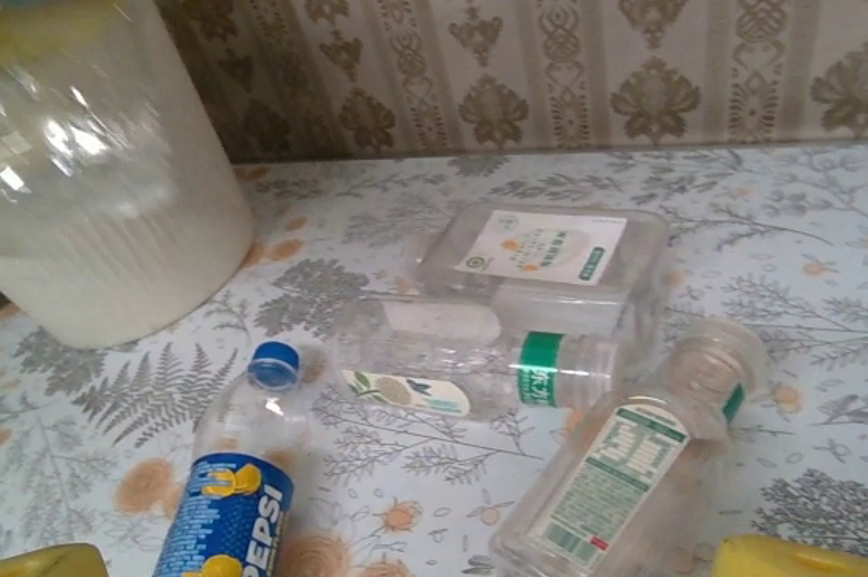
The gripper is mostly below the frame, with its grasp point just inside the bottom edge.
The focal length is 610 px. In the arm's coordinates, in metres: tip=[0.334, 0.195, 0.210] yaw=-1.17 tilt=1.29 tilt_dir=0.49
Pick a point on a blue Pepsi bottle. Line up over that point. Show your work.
Blue Pepsi bottle: pixel (235, 542)
Where the gripper would land: below the image
Error right in the image ≈ -0.125 m
Error up in the image ≈ 0.099 m
Image right, in the arm's axes = (cos(yaw), sin(yaw)) = (cos(-1.17), sin(-1.17)) = (0.390, -0.921)
Image up, in the arm's axes = (-sin(yaw), cos(yaw)) = (0.921, 0.390)
Move = error right · image right + error up · image up = -0.125 · (0.390, -0.921) + 0.099 · (0.921, 0.390) = (0.042, 0.154) m
New position = tip + move = (0.334, 0.195) + (0.042, 0.154) = (0.376, 0.349) m
Distance to move = √(0.042² + 0.154²) = 0.160 m
Lined up before the move (within 0.02 m)? 0.160 ≥ 0.02, so no
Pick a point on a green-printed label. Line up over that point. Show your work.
Green-printed label: pixel (623, 494)
Where the gripper would land: below the image
Error right in the image ≈ 0.047 m
Error up in the image ≈ 0.085 m
Image right, in the arm's axes = (cos(yaw), sin(yaw)) = (cos(-1.17), sin(-1.17)) = (0.390, -0.921)
Image up, in the arm's axes = (-sin(yaw), cos(yaw)) = (0.921, 0.390)
Move = error right · image right + error up · image up = 0.047 · (0.390, -0.921) + 0.085 · (0.921, 0.390) = (0.097, -0.010) m
New position = tip + move = (0.334, 0.195) + (0.097, -0.010) = (0.431, 0.185) m
Distance to move = √(0.097² + (-0.010)²) = 0.098 m
Lined up before the move (within 0.02 m)? 0.098 ≥ 0.02, so no
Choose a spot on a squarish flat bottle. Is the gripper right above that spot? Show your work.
Squarish flat bottle: pixel (552, 253)
Where the gripper would land: below the image
Error right in the image ≈ 0.051 m
Error up in the image ≈ 0.250 m
Image right, in the arm's axes = (cos(yaw), sin(yaw)) = (cos(-1.17), sin(-1.17)) = (0.390, -0.921)
Image up, in the arm's axes = (-sin(yaw), cos(yaw)) = (0.921, 0.390)
Move = error right · image right + error up · image up = 0.051 · (0.390, -0.921) + 0.250 · (0.921, 0.390) = (0.250, 0.051) m
New position = tip + move = (0.334, 0.195) + (0.250, 0.051) = (0.584, 0.246) m
Distance to move = √(0.250² + 0.051²) = 0.255 m
Lined up (within 0.02 m)? 0.255 ≥ 0.02, so no
